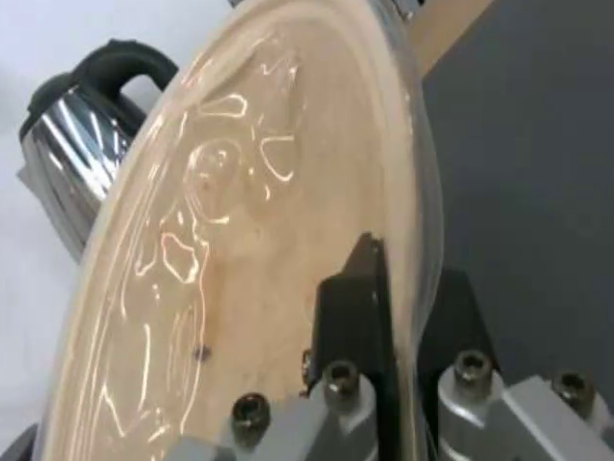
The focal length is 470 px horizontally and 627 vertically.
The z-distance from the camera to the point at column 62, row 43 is 26 inches.
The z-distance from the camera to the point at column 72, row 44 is 26 inches.
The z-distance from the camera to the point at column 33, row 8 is 26 inches.
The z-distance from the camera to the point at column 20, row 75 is 26 inches.
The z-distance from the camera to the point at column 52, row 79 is 26 inches.
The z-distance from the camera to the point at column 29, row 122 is 26 inches.
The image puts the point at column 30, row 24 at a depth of 26 inches.
